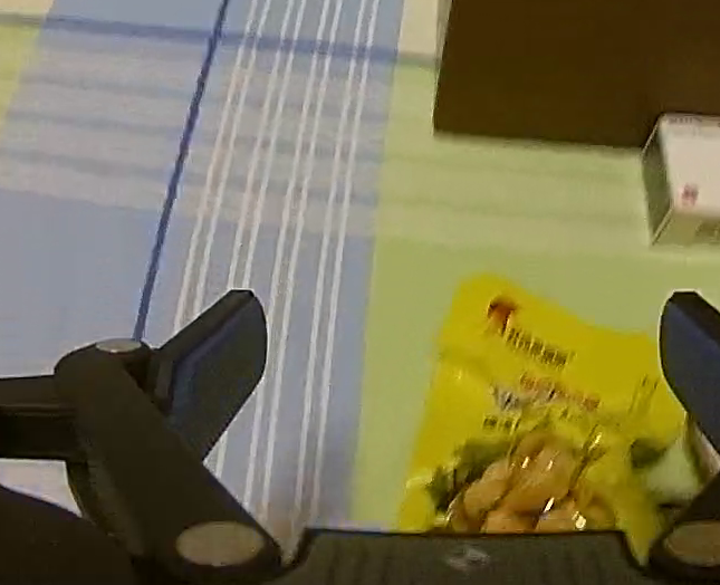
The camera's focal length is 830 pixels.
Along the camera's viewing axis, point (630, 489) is 23.8 centimetres out.
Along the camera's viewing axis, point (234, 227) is 28.4 centimetres out.
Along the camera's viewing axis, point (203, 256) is 27.9 centimetres out.
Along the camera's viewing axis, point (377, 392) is 26.1 centimetres out.
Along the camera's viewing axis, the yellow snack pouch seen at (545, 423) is 25.0 centimetres out.
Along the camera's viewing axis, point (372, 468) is 25.1 centimetres out.
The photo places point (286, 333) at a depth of 26.9 centimetres.
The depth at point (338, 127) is 30.0 centimetres.
